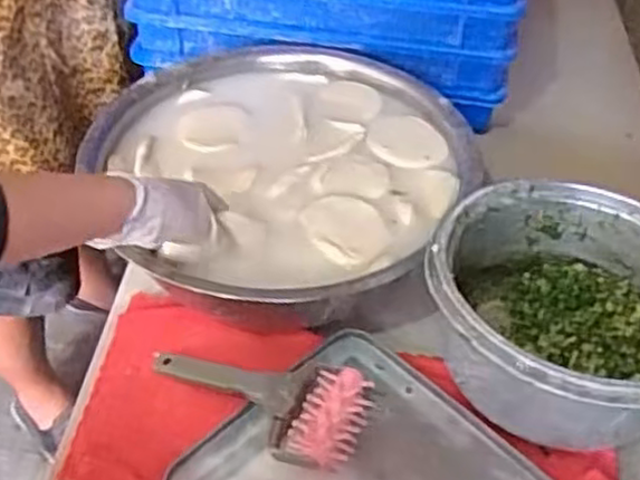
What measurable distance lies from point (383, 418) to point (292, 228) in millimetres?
189

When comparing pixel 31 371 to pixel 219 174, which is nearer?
pixel 219 174

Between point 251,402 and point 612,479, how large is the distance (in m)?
0.304

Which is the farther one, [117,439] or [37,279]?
[37,279]

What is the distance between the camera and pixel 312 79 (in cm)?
90.4

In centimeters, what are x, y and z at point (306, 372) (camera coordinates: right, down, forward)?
(-1.1, 11.4, 68.1)

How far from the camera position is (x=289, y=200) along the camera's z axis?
30.19 inches

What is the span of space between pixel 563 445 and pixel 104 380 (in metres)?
0.402

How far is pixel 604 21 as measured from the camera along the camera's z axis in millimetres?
1125

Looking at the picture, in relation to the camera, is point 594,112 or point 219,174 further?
point 594,112

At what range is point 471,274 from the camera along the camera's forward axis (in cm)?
77.6

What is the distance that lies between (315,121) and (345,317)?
224mm

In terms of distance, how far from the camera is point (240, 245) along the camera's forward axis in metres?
0.700

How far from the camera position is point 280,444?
636 mm

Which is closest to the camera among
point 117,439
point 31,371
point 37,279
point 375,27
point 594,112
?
point 117,439

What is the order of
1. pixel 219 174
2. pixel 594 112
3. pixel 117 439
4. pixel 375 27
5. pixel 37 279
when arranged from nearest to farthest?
1. pixel 117 439
2. pixel 219 174
3. pixel 375 27
4. pixel 594 112
5. pixel 37 279

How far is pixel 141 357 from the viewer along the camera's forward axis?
728 mm

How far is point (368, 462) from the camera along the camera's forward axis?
655 millimetres

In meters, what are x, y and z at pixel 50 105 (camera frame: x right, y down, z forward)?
(-0.356, -0.178, 1.058)

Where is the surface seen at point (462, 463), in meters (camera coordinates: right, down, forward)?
(0.119, 0.186, 0.654)

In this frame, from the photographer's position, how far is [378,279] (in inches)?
25.53

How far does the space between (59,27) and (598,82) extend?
27.92 inches

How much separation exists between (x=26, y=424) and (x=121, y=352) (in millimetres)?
937
